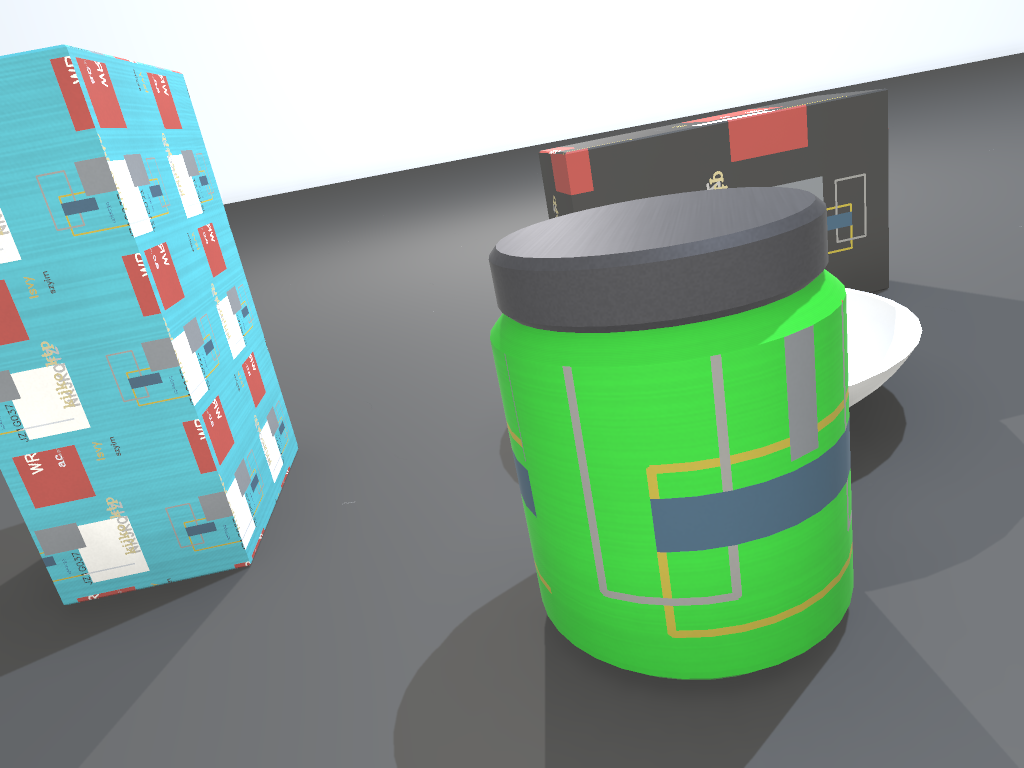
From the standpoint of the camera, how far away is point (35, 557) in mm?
284

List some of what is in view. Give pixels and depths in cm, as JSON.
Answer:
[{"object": "jar", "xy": [681, 426], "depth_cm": 13.7}]

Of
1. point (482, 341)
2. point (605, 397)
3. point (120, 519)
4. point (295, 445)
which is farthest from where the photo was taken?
point (482, 341)

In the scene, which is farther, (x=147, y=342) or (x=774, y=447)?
(x=147, y=342)

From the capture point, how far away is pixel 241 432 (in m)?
0.266

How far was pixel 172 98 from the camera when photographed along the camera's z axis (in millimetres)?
267

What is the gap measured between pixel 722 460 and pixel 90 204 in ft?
0.603

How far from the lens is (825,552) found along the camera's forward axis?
0.512ft

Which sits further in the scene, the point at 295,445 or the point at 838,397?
the point at 295,445

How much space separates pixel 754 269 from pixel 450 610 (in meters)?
0.127

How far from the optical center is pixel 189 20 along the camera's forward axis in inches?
109.82

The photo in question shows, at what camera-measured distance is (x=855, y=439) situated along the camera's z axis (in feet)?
0.836

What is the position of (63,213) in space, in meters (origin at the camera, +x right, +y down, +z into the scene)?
(-0.126, -0.048, 0.206)

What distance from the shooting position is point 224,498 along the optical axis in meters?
0.239

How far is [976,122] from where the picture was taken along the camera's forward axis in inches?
40.60

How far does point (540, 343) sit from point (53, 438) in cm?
16.9

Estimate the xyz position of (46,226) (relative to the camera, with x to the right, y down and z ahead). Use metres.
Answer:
(-0.131, -0.044, 0.207)

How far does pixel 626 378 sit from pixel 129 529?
0.185 metres
